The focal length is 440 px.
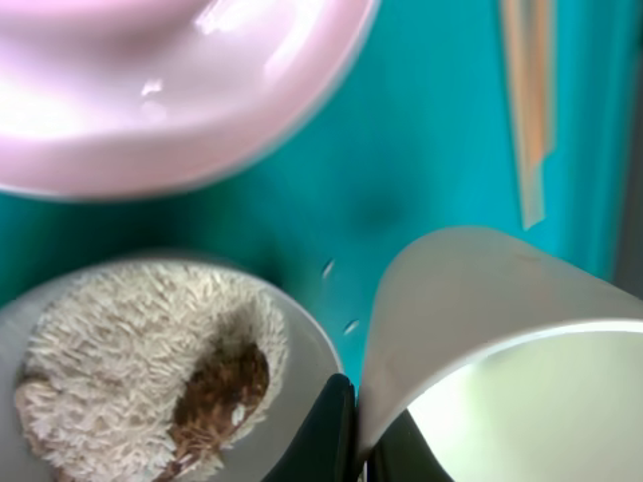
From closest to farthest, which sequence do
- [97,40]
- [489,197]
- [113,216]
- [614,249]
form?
[97,40]
[113,216]
[489,197]
[614,249]

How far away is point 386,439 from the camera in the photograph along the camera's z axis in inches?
2.54

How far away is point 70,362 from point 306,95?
12.2 cm

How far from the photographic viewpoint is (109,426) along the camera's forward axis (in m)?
0.16

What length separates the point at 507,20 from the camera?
0.543 feet

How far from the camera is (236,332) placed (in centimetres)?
17.6

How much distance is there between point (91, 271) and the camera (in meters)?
0.16

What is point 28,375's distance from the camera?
156 mm

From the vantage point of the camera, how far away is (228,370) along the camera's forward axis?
163 millimetres

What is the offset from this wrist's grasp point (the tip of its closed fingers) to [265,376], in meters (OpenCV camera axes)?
(-0.028, 0.017, 0.070)

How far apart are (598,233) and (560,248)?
2.1 centimetres

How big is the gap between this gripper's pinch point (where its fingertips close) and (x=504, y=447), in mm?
55

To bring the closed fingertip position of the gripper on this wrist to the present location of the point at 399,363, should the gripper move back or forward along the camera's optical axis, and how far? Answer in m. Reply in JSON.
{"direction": "back", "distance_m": 0.022}

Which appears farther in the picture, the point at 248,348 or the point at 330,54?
the point at 248,348

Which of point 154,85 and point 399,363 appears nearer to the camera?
point 399,363

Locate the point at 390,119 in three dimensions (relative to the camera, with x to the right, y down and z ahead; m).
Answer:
(0.027, -0.048, 0.170)

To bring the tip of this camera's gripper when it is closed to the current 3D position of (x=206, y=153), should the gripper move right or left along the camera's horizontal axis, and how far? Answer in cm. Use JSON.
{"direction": "left", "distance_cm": 4.4}

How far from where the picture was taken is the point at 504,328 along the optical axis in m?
0.07

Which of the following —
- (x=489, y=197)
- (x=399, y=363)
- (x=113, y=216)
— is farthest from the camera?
(x=489, y=197)

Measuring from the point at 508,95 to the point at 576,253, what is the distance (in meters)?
0.09

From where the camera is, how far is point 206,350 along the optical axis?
17.0 centimetres

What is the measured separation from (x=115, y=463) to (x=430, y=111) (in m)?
0.18

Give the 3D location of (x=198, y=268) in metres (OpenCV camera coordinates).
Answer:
(-0.046, 0.010, 0.169)

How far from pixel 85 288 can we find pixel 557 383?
0.15 metres

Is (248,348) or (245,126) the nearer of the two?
(245,126)

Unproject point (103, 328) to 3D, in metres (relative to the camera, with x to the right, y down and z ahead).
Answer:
(-0.076, 0.031, 0.160)

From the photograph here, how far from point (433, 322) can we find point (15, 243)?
0.486 ft
